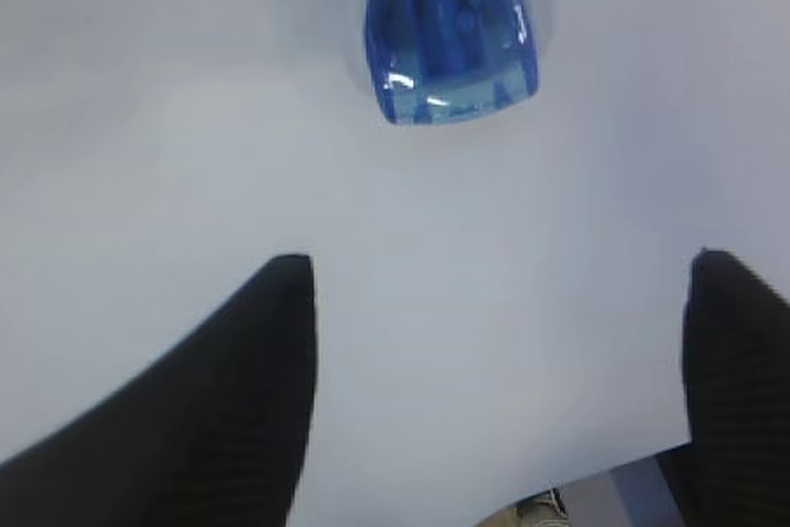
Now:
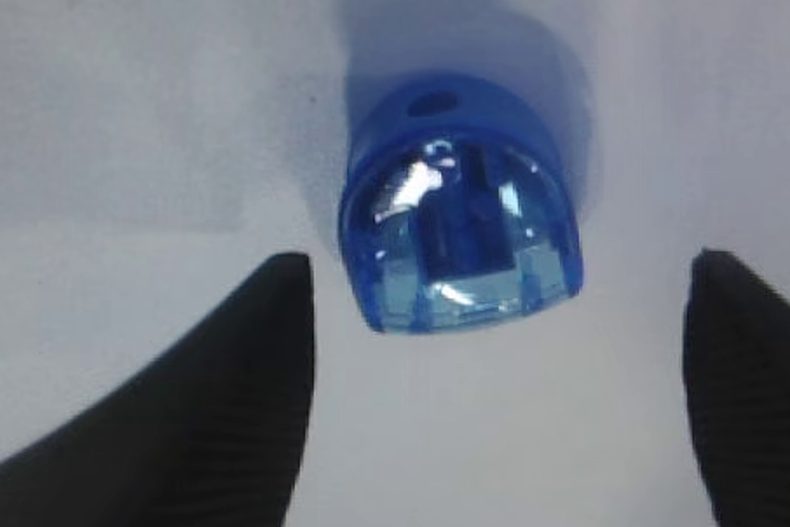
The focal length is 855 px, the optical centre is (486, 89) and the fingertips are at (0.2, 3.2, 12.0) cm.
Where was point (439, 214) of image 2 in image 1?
[435, 25]
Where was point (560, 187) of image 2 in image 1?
[522, 11]
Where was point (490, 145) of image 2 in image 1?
out of view
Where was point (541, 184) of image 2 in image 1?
[508, 3]
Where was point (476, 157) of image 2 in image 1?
out of view
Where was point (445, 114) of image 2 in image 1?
out of view
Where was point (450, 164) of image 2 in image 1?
out of view
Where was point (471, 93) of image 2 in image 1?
out of view
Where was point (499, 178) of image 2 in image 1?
out of view
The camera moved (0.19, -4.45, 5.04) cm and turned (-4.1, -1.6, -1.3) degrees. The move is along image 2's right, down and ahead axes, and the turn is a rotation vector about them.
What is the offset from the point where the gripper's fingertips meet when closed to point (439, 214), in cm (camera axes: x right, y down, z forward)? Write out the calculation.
Same point in image 1: (435, 25)
Lens distortion: small
With the camera's turn undone = (435, 25) rotated by (4.1, 1.6, 1.3) degrees = (461, -38)
Shift in y = -38 - 214 = -252 px
Pixels from centre = -38 - 89 = -127 px
Depth = (focal length * move down - pixels from centre * move ahead) / shift = (855 * (-4.45) - (-127) * 5.04) / (-252) = (-3804.75 - (-640.08)) / (-252) = -3164.67 / (-252) = 12.6 cm
Right of the camera = (x - centre x) * depth / focal length = (439 - 486) * 12.6 / 855 = -0.7 cm
Down from the camera = (y - centre y) * depth / focal length = (214 - 89) * 12.6 / 855 = 1.8 cm
Offset = (right, down, depth) - fingertips = (-0.7, 1.8, 12.6) - (0.2, 3.2, 12.0) = (-0.9, -1.4, 0.6) cm
Would closing now pinch that exact spot? maybe
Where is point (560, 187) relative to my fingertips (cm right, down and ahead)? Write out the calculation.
Same point in image 1: (522, 11)
Lens distortion: small
With the camera's turn undone = (522, 11) rotated by (4.1, 1.6, 1.3) degrees = (549, -50)
Shift in y = -50 - 187 = -237 px
Pixels from centre = -50 - 89 = -139 px
Depth = (focal length * move down - pixels from centre * move ahead) / shift = (855 * (-4.45) - (-139) * 5.04) / (-237) = (-3804.75 - (-700.56)) / (-237) = -3104.19 / (-237) = 13.1 cm
Right of the camera = (x - centre x) * depth / focal length = (560 - 486) * 13.1 / 855 = 1.1 cm
Down from the camera = (y - centre y) * depth / focal length = (187 - 89) * 13.1 / 855 = 1.5 cm
Offset = (right, down, depth) - fingertips = (1.1, 1.5, 13.1) - (0.2, 3.2, 12.0) = (0.9, -1.7, 1.1) cm
Would closing now pinch that exact spot? no
